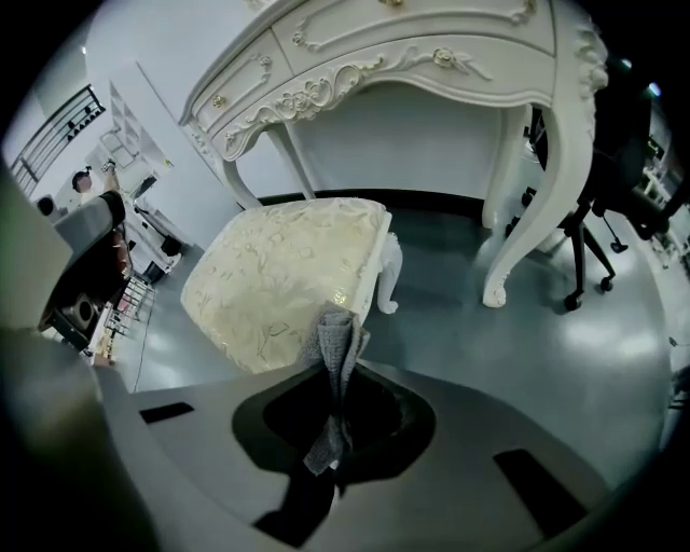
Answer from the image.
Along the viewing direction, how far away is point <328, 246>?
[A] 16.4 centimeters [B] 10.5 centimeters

A

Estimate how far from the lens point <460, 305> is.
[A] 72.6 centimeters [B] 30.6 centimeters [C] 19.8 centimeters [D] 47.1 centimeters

D

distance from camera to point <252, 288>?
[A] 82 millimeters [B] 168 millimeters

B

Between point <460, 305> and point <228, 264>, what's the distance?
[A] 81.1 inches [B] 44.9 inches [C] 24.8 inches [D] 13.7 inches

C

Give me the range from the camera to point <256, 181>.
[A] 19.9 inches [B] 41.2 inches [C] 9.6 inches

B

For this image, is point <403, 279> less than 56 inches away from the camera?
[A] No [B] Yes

B

